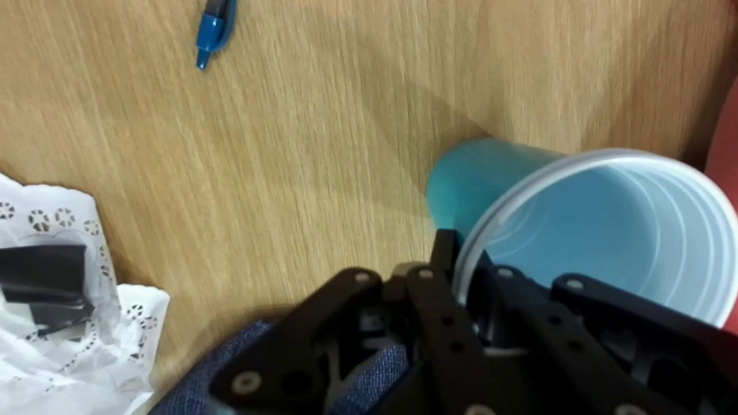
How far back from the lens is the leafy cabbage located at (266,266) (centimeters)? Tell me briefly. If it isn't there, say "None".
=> None
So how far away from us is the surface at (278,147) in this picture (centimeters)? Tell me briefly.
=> 26.2 cm or so.
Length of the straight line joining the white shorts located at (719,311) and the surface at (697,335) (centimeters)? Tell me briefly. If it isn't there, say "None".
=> None
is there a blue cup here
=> Yep.
